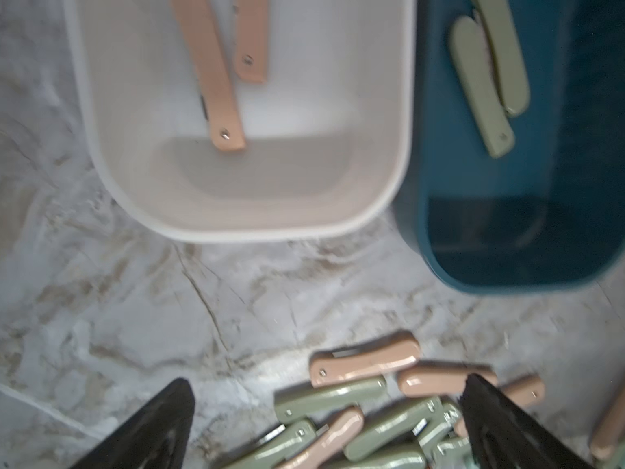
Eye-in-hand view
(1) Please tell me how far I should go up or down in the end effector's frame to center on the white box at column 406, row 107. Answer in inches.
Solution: 3.1in up
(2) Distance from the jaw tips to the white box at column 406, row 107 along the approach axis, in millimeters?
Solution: 98mm
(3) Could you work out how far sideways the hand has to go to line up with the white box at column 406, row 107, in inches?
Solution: 1.7in right
